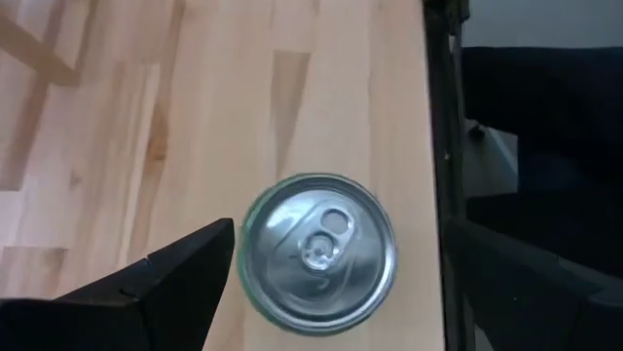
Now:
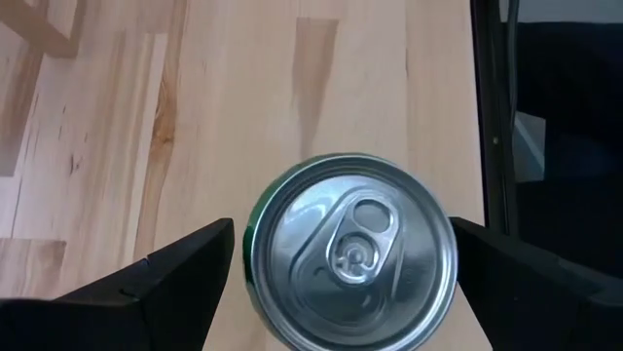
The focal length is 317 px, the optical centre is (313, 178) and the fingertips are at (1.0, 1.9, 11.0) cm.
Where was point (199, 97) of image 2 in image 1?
[188, 120]
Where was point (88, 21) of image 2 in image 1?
[90, 54]
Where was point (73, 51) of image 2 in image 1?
[76, 80]
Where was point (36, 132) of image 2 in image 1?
[41, 152]
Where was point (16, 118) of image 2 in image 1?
[24, 139]
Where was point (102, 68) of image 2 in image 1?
[102, 95]
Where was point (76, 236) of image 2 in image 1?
[76, 242]
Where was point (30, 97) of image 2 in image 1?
[37, 121]
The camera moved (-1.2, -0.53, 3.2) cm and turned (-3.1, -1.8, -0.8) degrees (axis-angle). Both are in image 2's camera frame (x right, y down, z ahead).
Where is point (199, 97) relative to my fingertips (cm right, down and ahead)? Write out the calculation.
In image 1: (188, 120)
Lens distortion: small
With the camera's turn undone = (188, 120) rotated by (3.1, 1.8, 0.8) degrees = (199, 101)
Parallax in y = 101 − 97 = 4 px, too small to triangulate
Estimated depth ≈ 22.4 cm
Right of the camera = (x − centre x) × depth / focal length = (199 − 313) × 22.4 / 317 = -8.1 cm
Down from the camera = (y − centre y) × depth / focal length = (97 − 178) × 22.4 / 317 = -5.7 cm
From the fingertips = (right, down, depth) − fingertips = (-8.1, -5.7, 22.4) − (1.0, 1.9, 11.0) = (-9.1, -7.6, 11.4) cm
If I closed now, would that point be between the fingertips? no
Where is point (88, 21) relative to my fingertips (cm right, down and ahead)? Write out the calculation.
In image 1: (90, 54)
Lens distortion: small, but there's too little parallax to triangulate reliably
Estimated depth ≈ 23.3 cm
Right of the camera ≈ -16.8 cm
Down from the camera ≈ -11.7 cm
From the fingertips = (right, down, depth) − fingertips = (-16.8, -11.7, 23.3) − (1.0, 1.9, 11.0) = (-17.8, -13.6, 12.3) cm
If I closed now, would that point be between the fingertips? no
